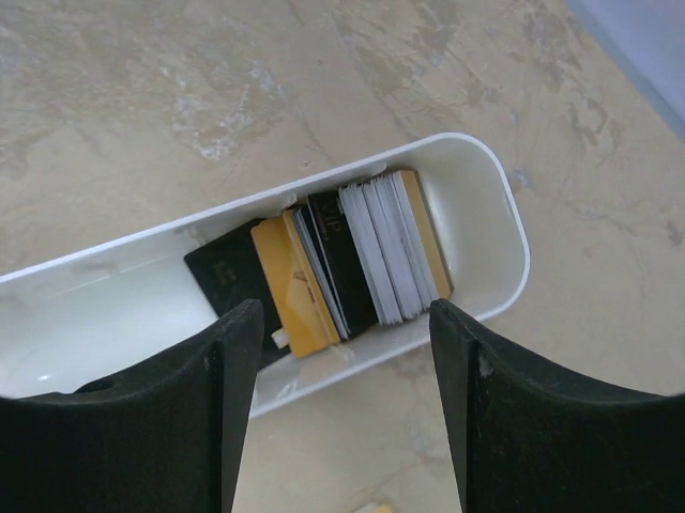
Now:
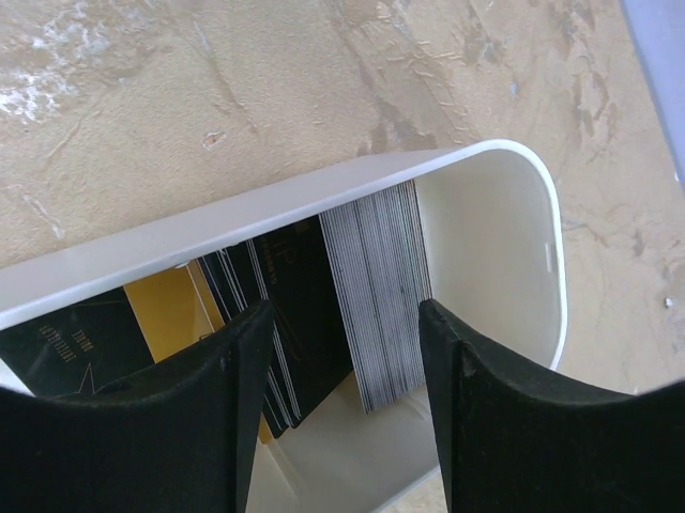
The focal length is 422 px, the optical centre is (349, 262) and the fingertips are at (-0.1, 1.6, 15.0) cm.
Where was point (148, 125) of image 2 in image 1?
[271, 159]
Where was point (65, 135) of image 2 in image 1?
[232, 166]
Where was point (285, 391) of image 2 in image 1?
[341, 315]
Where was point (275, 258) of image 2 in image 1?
[326, 226]
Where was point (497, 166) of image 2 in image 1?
[458, 151]
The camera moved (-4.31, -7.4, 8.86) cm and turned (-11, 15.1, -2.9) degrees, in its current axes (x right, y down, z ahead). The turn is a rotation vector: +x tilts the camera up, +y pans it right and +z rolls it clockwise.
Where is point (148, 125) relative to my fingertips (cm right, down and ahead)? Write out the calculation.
Same point in image 1: (271, 159)
Lens distortion: small
Without the rotation = (271, 159) rotated by (11, -15.1, 2.9) degrees = (144, 45)
Shift in y = 45 − 125 = -80 px
Pixels from centre = 45 − 262 = -217 px
Depth = (focal length × move down − pixels from centre × move ahead) / shift = (422 × (-7.4) − (-217) × 8.86) / (-80) = (-3122.8 − (-1922.62)) / (-80) = -1200.18 / (-80) = 15.0 cm
Right of the camera = (x − centre x) × depth / focal length = (148 − 349) × 15.0 / 422 = -7.1 cm
Down from the camera = (y − centre y) × depth / focal length = (125 − 262) × 15.0 / 422 = -4.9 cm
Offset = (right, down, depth) − fingertips = (-7.1, -4.9, 15.0) − (-0.1, 1.6, 15.0) = (-7.0, -6.5, 0.0) cm
Would the fingertips close on that exact spot? no
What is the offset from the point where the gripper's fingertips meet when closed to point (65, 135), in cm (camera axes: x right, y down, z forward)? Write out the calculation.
Same point in image 1: (232, 166)
Lens distortion: small
Without the rotation = (232, 166) rotated by (11, -15.1, 2.9) degrees = (93, 47)
Shift in y = 47 − 135 = -88 px
Pixels from centre = 47 − 262 = -215 px
Depth = (focal length × move down − pixels from centre × move ahead) / shift = (422 × (-7.4) − (-215) × 8.86) / (-88) = (-3122.8 − (-1904.9)) / (-88) = -1217.9 / (-88) = 13.8 cm
Right of the camera ≈ -9.4 cm
Down from the camera ≈ -4.3 cm
Offset = (right, down, depth) − fingertips = (-9.4, -4.3, 13.8) − (-0.1, 1.6, 15.0) = (-9.3, -5.9, -1.2) cm
Would the fingertips close on that exact spot? no
